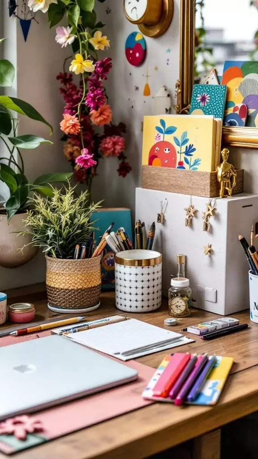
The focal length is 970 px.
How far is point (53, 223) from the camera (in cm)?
165.2
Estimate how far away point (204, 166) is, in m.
1.652
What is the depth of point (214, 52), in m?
1.693
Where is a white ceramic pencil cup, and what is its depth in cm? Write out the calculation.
Location: (138, 280)
Endpoints: (137, 312), (139, 250)
Apparent size = √((139 - 137)² + (312 - 250)²) = 62 px
True size ≈ 10.6 cm
Depth = focal length × true size / apparent size = 970 × 10.6 / 62 = 165.8 cm
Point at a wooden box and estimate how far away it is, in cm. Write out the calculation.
Location: (186, 181)
Endpoints: (141, 177), (242, 186)
Apparent size = √((242 - 141)² + (186 - 177)²) = 101 px
True size ≈ 17.7 cm
Depth = focal length × true size / apparent size = 970 × 17.7 / 101 = 170.0 cm
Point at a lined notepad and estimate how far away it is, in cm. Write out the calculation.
Location: (129, 339)
Endpoints: (66, 336), (192, 340)
Apparent size = √((192 - 66)² + (340 - 336)²) = 126 px
True size ≈ 19.7 cm
Depth = focal length × true size / apparent size = 970 × 19.7 / 126 = 151.7 cm
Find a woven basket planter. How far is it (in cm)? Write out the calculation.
Location: (73, 283)
Endpoints: (46, 282), (100, 283)
Apparent size = √((100 - 46)² + (283 - 282)²) = 54 px
True size ≈ 9.3 cm
Depth = focal length × true size / apparent size = 970 × 9.3 / 54 = 167.1 cm
